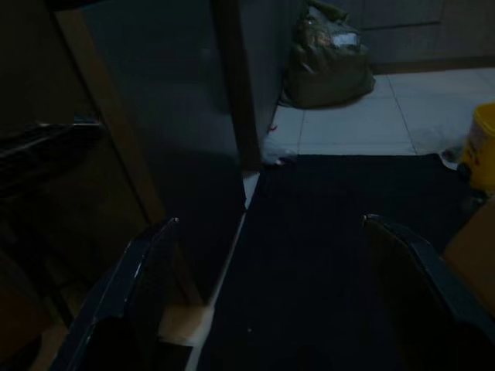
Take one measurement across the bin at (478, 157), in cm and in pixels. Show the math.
Real span ≈ 30.4 cm
Edge pixels: (478, 107), (478, 189)
Span in pixels = 189 - 107 = 82 px
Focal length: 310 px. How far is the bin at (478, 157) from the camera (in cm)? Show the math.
Distance = focal length * real span / span in pixels = 310 * 30.4 / 82 = 114.9 cm
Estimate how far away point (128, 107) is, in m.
0.588
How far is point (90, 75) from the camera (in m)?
0.552
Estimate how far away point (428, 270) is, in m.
0.076
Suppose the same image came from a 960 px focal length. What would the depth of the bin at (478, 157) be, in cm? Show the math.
Distance = focal length * real span / span in pixels = 960 * 30.4 / 82 = 355.9 cm
